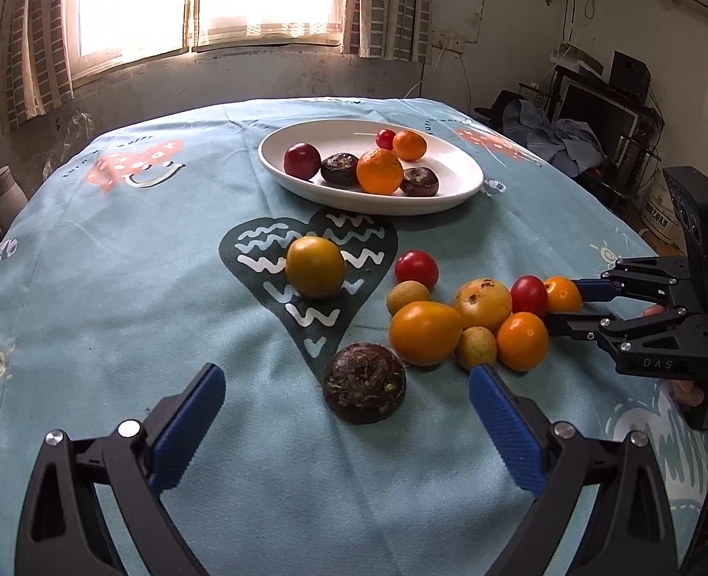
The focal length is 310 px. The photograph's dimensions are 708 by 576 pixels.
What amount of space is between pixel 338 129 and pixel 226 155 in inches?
6.38

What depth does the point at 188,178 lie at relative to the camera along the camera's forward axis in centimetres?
28.9

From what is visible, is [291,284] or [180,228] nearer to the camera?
[291,284]

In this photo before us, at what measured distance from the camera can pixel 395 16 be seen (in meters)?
0.700

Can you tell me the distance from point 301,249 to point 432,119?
0.463 m

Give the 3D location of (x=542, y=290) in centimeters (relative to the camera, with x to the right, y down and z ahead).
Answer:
(12.7, 0.3, 17.9)

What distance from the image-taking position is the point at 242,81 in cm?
85.1

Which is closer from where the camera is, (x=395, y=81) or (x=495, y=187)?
(x=495, y=187)

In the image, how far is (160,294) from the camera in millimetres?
179

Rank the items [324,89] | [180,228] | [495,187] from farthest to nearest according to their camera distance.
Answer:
[324,89]
[495,187]
[180,228]

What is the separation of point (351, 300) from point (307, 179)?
0.490ft

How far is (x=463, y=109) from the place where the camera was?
118.9 cm

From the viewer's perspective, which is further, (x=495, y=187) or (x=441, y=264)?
(x=495, y=187)

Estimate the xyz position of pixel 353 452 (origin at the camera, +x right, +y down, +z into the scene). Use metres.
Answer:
(0.000, 0.079, 0.133)

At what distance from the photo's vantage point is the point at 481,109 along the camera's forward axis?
45.90 inches

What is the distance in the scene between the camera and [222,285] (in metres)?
0.193

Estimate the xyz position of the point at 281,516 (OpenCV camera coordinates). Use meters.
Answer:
(-0.031, 0.102, 0.106)

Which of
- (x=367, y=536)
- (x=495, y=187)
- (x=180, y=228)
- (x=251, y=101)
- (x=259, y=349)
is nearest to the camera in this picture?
(x=367, y=536)

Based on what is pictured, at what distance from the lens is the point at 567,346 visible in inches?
7.27

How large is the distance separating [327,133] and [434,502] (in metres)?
0.424

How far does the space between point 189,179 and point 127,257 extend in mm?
131

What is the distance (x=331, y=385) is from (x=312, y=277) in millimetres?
70

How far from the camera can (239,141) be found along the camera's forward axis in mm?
362
